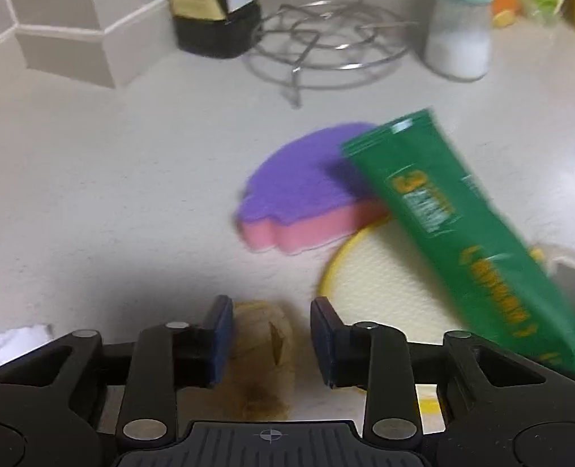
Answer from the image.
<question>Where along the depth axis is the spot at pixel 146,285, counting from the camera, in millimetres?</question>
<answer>The spot at pixel 146,285 sits about 229 mm away.</answer>
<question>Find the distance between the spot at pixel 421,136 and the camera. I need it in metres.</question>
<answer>0.199 m.</answer>
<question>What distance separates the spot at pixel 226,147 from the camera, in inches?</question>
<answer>Close to 11.8 in.</answer>
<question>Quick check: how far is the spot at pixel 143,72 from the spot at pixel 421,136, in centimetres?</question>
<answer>The distance is about 30.5 cm.</answer>
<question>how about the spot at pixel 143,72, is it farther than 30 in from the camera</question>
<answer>No</answer>
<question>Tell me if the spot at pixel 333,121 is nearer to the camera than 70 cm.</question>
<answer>Yes</answer>
